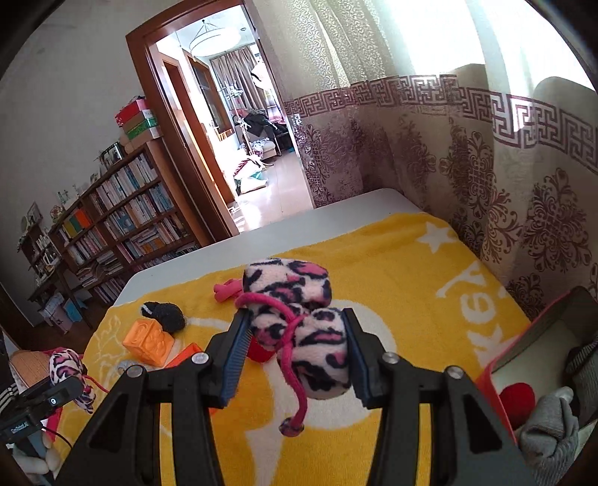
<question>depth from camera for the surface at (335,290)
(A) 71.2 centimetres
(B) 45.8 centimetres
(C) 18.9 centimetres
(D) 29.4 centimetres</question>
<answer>D</answer>
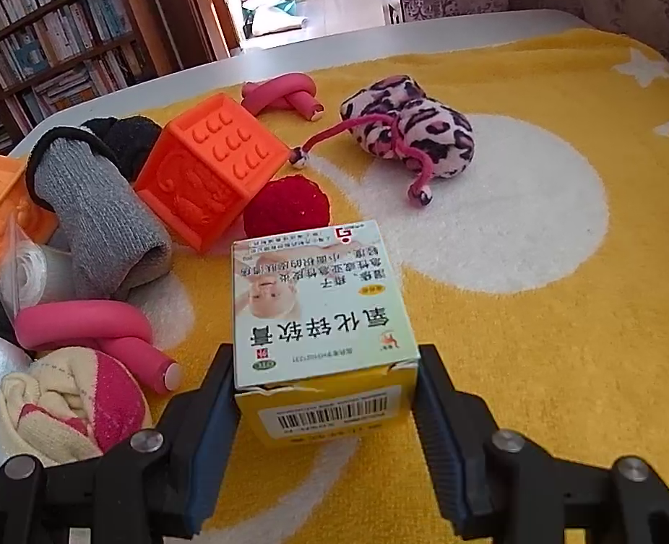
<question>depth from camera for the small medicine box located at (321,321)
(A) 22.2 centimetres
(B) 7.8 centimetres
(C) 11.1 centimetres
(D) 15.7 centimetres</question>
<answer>C</answer>
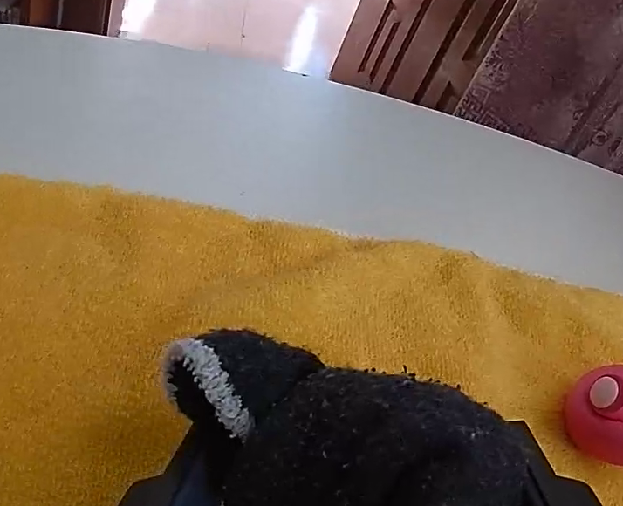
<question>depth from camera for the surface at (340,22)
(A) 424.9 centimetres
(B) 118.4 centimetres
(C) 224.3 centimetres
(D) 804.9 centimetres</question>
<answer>C</answer>
